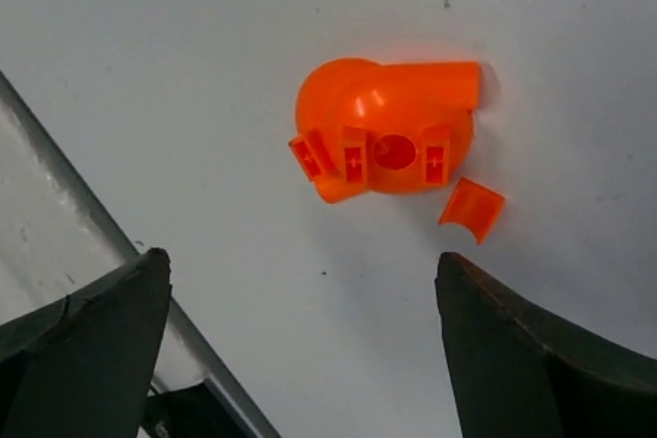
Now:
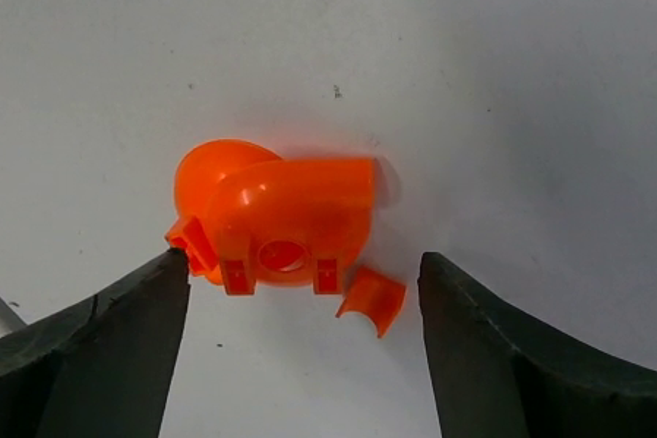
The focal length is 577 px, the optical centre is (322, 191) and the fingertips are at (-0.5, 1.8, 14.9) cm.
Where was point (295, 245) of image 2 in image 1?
[406, 140]
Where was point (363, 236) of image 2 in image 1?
[467, 140]
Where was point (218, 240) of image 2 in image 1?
[336, 141]
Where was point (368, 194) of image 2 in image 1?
[472, 93]
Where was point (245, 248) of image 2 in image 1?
[362, 141]
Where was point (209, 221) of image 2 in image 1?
[327, 128]
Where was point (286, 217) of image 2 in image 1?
[398, 113]
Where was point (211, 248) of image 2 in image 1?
[327, 152]
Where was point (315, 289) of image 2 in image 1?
[423, 181]
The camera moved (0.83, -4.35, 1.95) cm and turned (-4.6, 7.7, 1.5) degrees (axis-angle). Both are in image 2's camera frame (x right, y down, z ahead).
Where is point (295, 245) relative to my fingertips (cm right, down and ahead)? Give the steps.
Match in image 1: (406, 140)
Lens distortion: small
With the camera's turn undone = (406, 140) rotated by (4.6, -7.7, -1.5) degrees = (326, 92)
Shift in y = 92 - 245 = -153 px
Pixels from centre = 92 - 191 = -99 px
Depth = (focal length * move down - pixels from centre * move ahead) / shift = (577 * (-4.35) - (-99) * 1.95) / (-153) = (-2509.95 - (-193.05)) / (-153) = -2316.9 / (-153) = 15.1 cm
Right of the camera = (x - centre x) * depth / focal length = (295 - 322) * 15.1 / 577 = -0.7 cm
Down from the camera = (y - centre y) * depth / focal length = (245 - 191) * 15.1 / 577 = 1.4 cm
Offset = (right, down, depth) - fingertips = (-0.7, 1.4, 15.1) - (-0.5, 1.8, 14.9) = (-0.2, -0.4, 0.2) cm
Between the fingers? maybe
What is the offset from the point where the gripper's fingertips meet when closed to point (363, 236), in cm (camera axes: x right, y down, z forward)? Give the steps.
Match in image 1: (467, 140)
Lens distortion: small
With the camera's turn undone = (467, 140) rotated by (4.6, -7.7, -1.5) degrees = (386, 92)
Shift in y = 92 - 236 = -144 px
Pixels from centre = 92 - 191 = -99 px
Depth = (focal length * move down - pixels from centre * move ahead) / shift = (577 * (-4.35) - (-99) * 1.95) / (-144) = (-2509.95 - (-193.05)) / (-144) = -2316.9 / (-144) = 16.1 cm
Right of the camera = (x - centre x) * depth / focal length = (363 - 322) * 16.1 / 577 = 1.1 cm
Down from the camera = (y - centre y) * depth / focal length = (236 - 191) * 16.1 / 577 = 1.3 cm
Offset = (right, down, depth) - fingertips = (1.1, 1.3, 16.1) - (-0.5, 1.8, 14.9) = (1.6, -0.5, 1.2) cm
Between the fingers? maybe
